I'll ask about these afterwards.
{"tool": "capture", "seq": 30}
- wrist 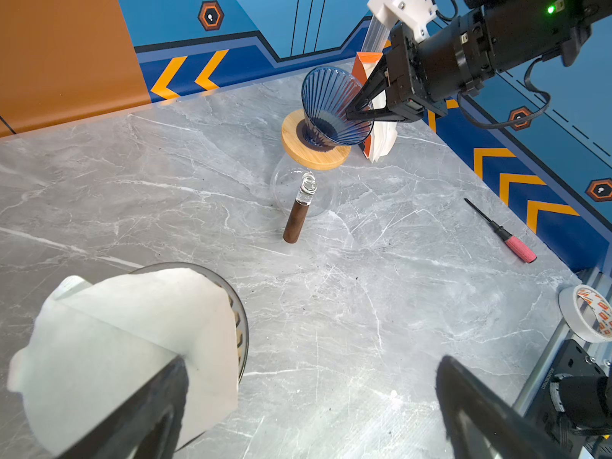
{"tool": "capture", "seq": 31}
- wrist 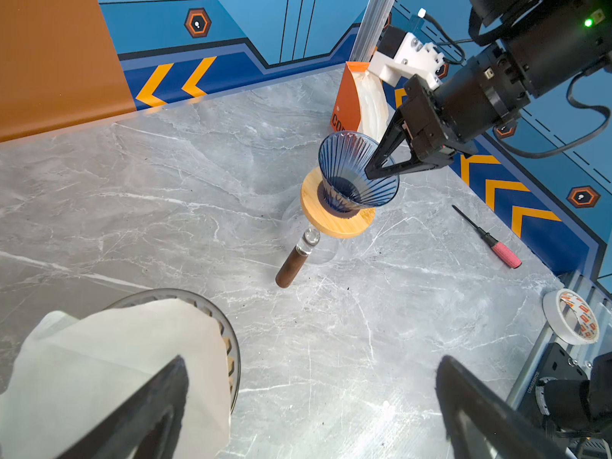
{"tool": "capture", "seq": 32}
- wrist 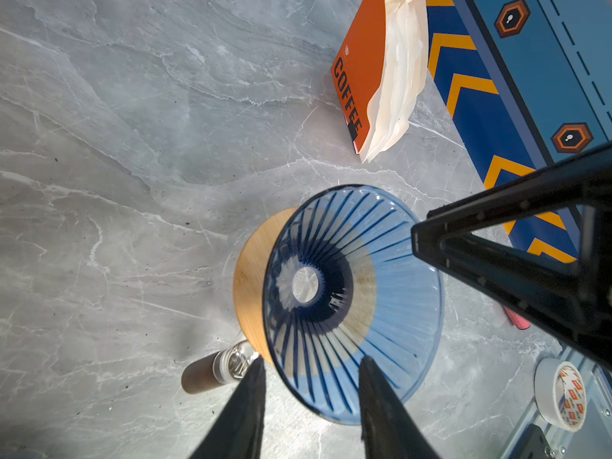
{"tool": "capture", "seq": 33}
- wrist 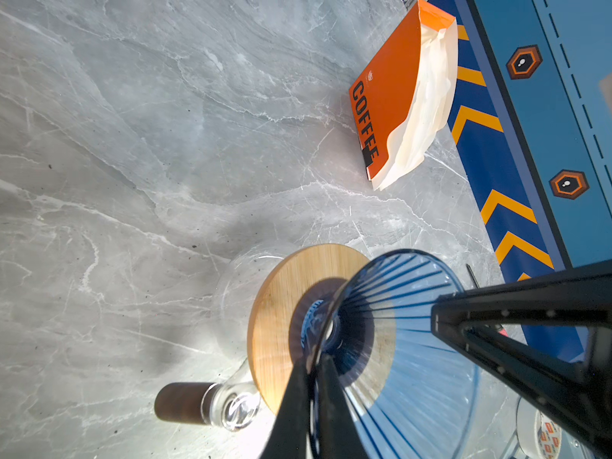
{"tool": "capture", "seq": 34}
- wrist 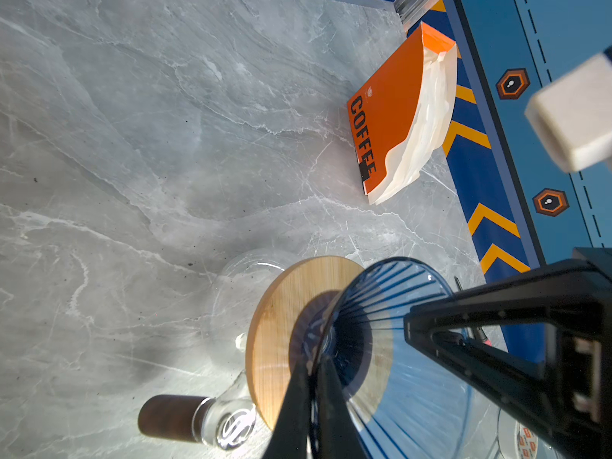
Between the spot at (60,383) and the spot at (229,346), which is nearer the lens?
spot at (60,383)

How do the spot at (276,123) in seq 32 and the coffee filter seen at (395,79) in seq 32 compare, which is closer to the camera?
coffee filter seen at (395,79) in seq 32

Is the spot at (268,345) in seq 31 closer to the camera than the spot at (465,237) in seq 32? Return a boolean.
false

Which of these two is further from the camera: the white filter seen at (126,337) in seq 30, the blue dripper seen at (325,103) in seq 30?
blue dripper

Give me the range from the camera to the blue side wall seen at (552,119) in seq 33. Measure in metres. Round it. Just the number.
0.39

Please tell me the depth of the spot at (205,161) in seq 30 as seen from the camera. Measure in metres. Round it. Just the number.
0.44

